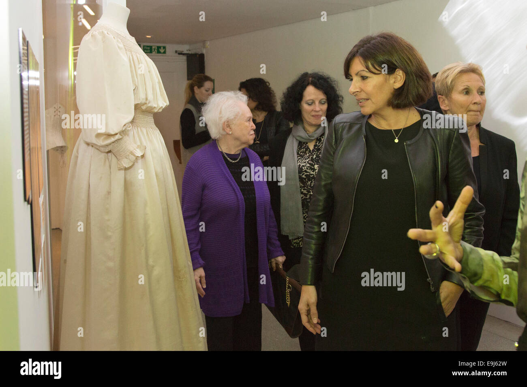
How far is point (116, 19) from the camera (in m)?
2.008
